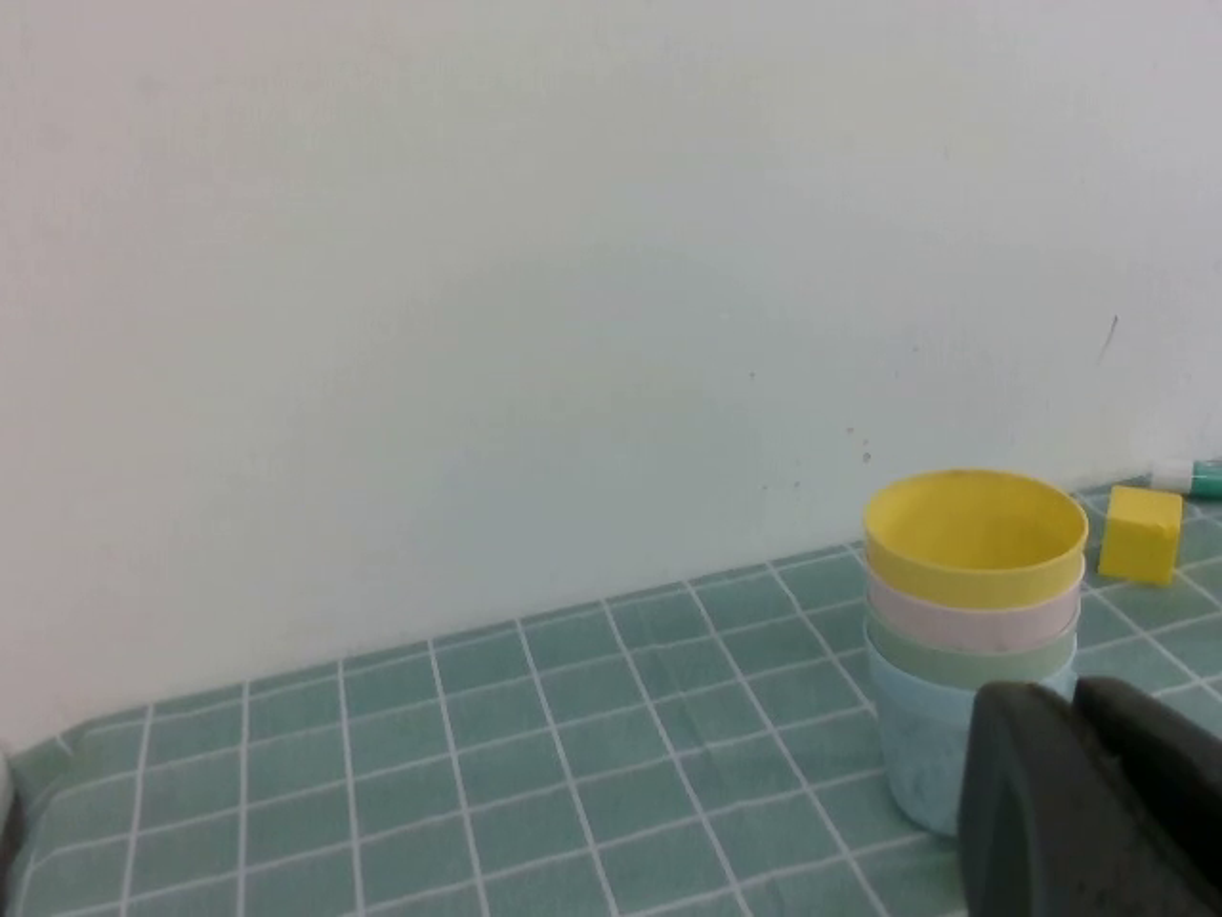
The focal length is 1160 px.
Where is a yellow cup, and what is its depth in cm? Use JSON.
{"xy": [961, 539], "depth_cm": 46.6}
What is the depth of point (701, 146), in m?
0.56
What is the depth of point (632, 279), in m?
0.58
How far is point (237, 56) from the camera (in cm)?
48.9
